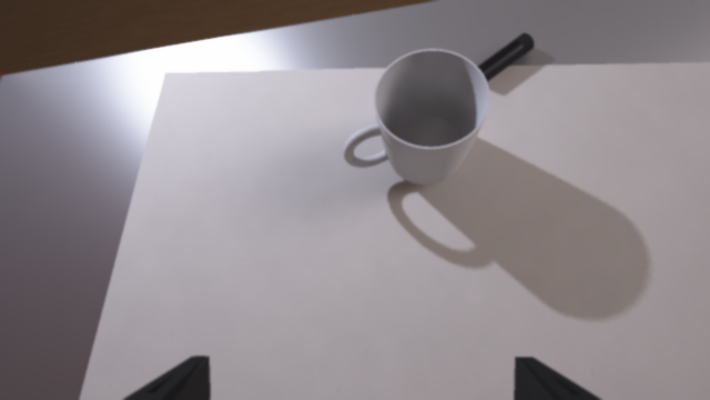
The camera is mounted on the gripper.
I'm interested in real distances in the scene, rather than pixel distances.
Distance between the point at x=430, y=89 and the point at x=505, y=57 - 10.3 cm
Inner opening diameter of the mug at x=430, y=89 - 9.3 cm
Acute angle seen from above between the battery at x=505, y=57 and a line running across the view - 36°
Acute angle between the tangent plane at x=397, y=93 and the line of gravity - 4°
